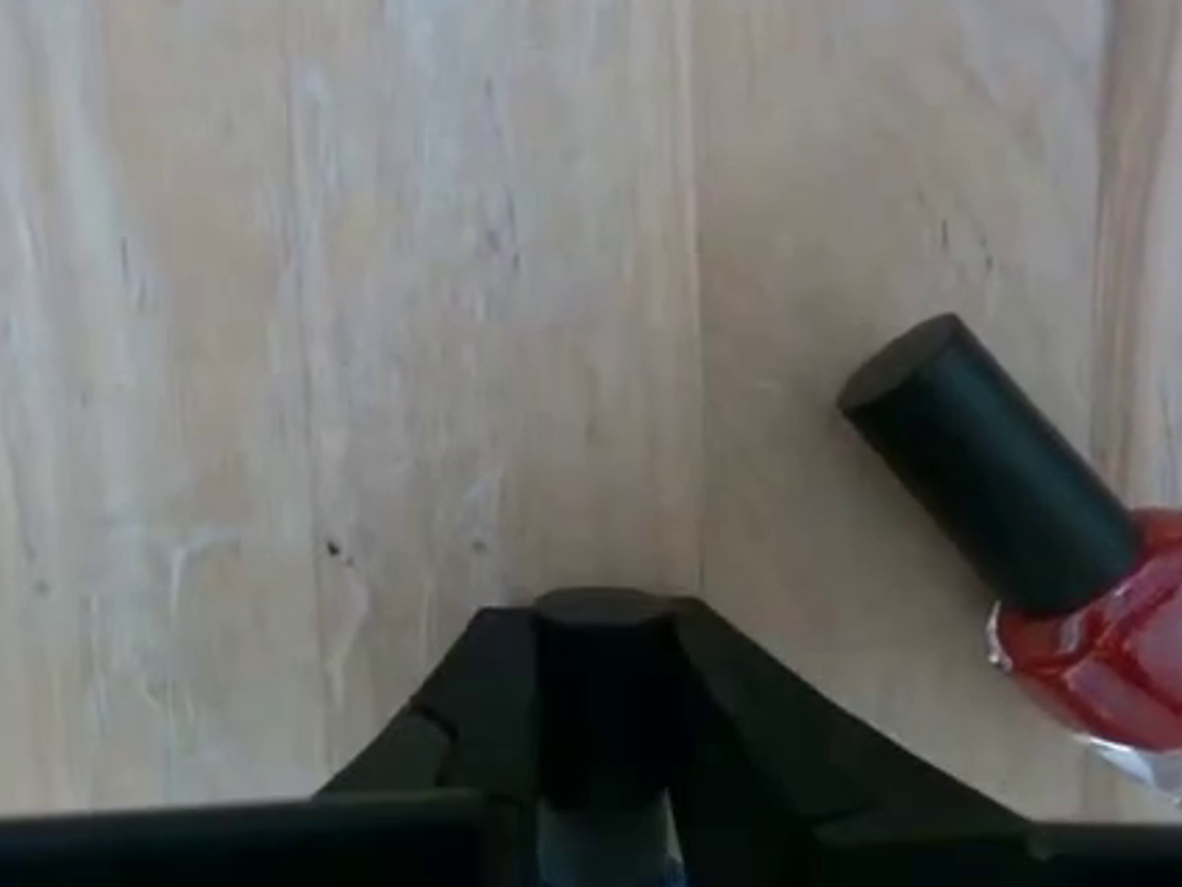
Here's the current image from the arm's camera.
> how far is the red nail polish bottle at (1133, 640) from the dark bottle cap at (1016, 496) in real life
Answer in centimetres.
about 1.9 centimeters
> The dark bottle cap at (1016, 496) — depth in centimetres?
about 8.2 centimeters
> will need to grip the dark bottle cap at (1016, 496), how wide is it
Answer in centimetres.
about 1.3 centimeters
> How long would the dark bottle cap at (1016, 496) be if I held it up to a ruler in centimetres?
about 3.1 centimeters
